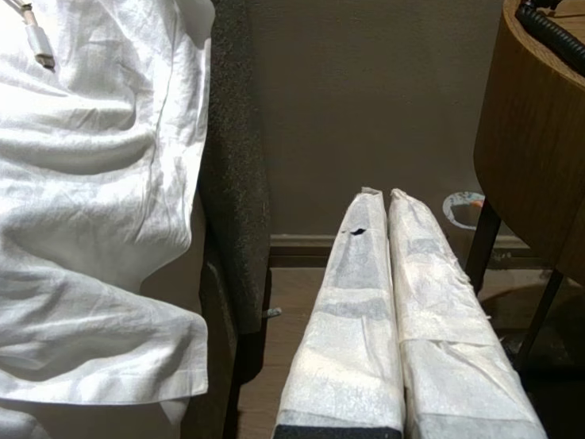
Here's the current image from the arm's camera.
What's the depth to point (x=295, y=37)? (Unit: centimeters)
72.6 cm
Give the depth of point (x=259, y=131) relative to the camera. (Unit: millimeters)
792 mm
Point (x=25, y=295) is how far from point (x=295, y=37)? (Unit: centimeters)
57.3 cm
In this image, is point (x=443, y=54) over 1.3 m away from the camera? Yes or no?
no
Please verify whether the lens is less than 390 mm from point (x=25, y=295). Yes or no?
yes
